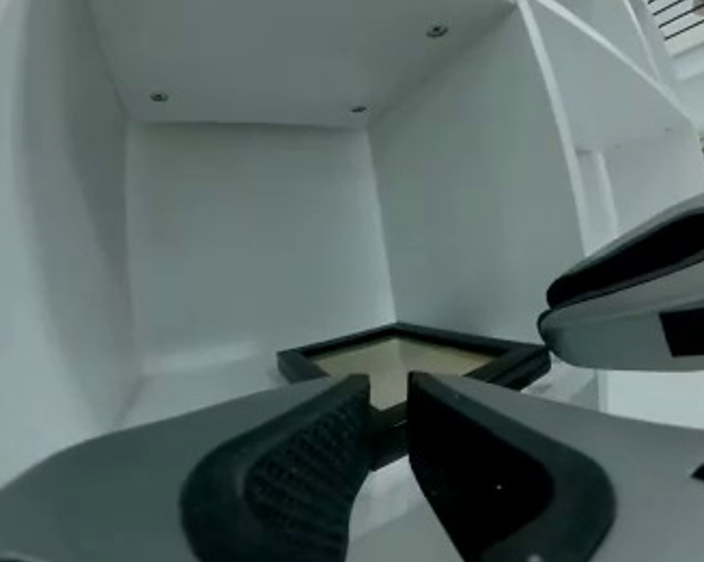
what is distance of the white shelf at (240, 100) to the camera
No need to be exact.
25 centimetres
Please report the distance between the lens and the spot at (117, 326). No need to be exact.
22 centimetres
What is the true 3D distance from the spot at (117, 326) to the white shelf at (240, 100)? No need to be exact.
20 centimetres
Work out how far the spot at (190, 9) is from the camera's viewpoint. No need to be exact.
14 centimetres
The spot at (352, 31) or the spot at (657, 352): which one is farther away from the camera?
the spot at (352, 31)
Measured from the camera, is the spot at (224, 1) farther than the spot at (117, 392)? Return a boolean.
false
